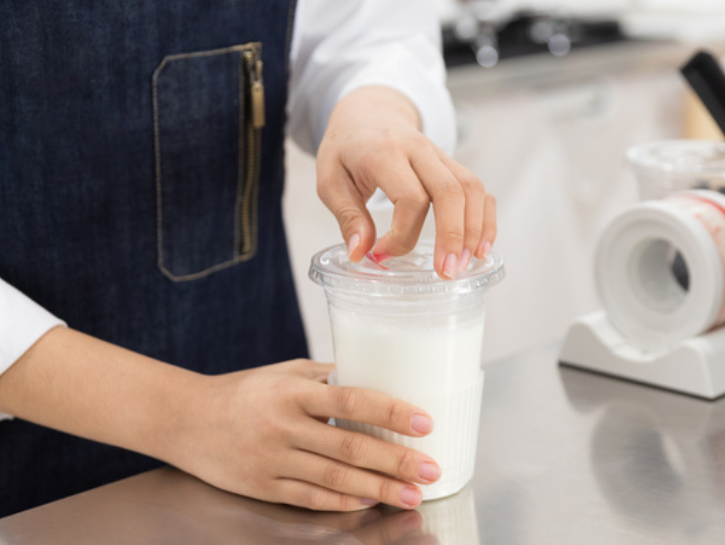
Operator: How far does the camera sit from the clear plastic cup at pixel [414, 346] in metres?
Robot: 0.884 meters
Operator: Estimate depth: the spot at pixel [178, 208]. (Unit: metres)
Robot: 1.131 meters
Operator: What's the z-distance of the plastic cup lid at pixel [401, 273] from the camera in metres?
Robot: 0.889 meters
Operator: In terms of distance from the camera, does the spot at pixel [189, 34] exceed the spot at pixel [0, 315]? (yes/no)
Robot: yes
Operator: What's the distance from my viewpoint to the spot at pixel [256, 32] in metres?
Robot: 1.140 meters
